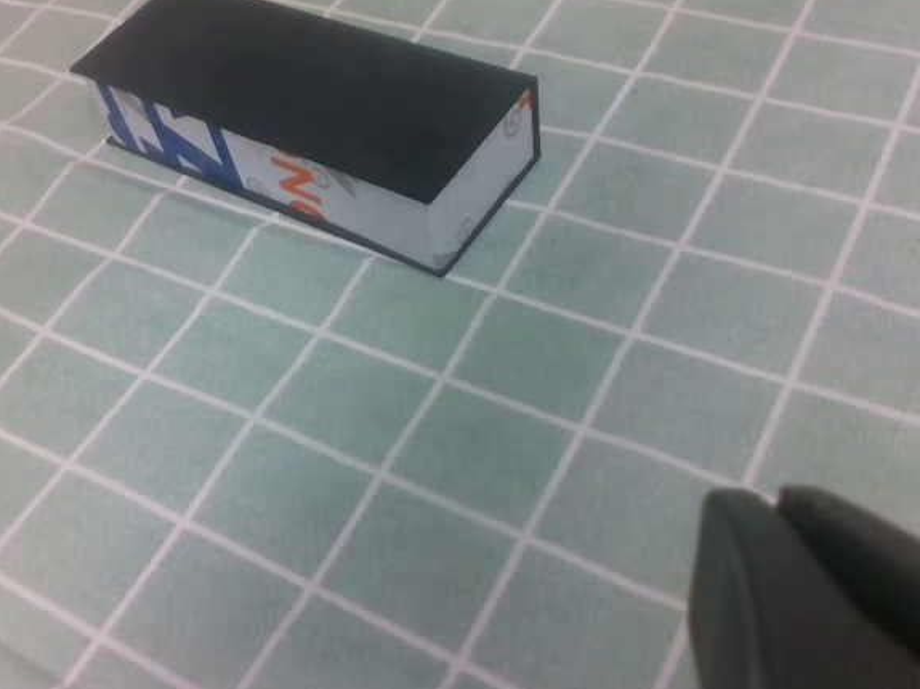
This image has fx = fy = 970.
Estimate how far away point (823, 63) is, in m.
0.381
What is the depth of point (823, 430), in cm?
28.7
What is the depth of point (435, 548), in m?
0.285
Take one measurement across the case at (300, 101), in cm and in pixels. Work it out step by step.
Real size: about 17.8 cm
Opposite edges: (115, 27), (515, 188)
Size in the image = sqrt((515 - 115)^2 + (188 - 27)^2) = 431 px
